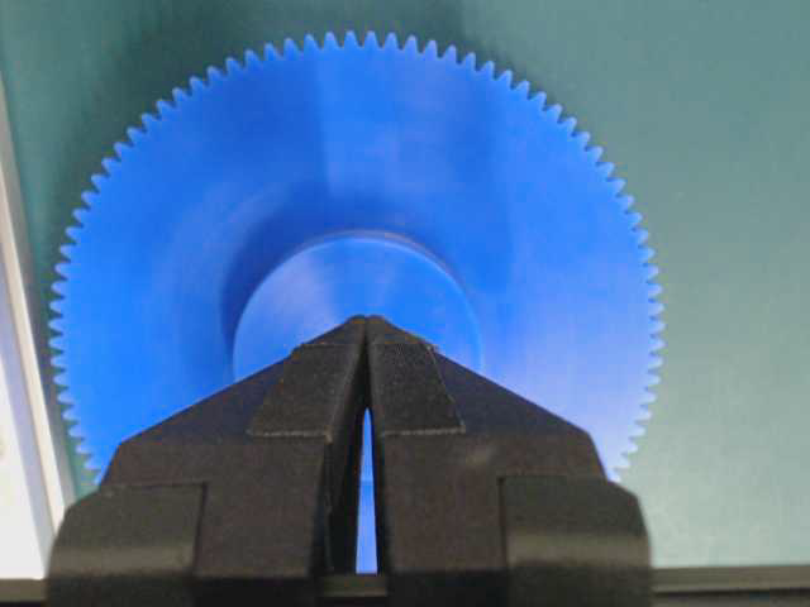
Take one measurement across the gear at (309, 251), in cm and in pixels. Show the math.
Physical size ≈ 15.3 cm
Opposite edges: (63, 249), (651, 255)
Size in pixels = √((651 − 63)² + (255 − 249)²) = 588 px
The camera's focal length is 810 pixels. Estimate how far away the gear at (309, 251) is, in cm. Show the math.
Depth = focal length × physical size ÷ size in pixels = 810 × 15.3 ÷ 588 = 21.1 cm
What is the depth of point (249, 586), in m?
0.09
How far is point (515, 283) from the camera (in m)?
0.21
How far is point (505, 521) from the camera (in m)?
0.09
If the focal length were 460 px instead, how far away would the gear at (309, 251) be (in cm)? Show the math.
Depth = focal length × physical size ÷ size in pixels = 460 × 15.3 ÷ 588 = 12.0 cm
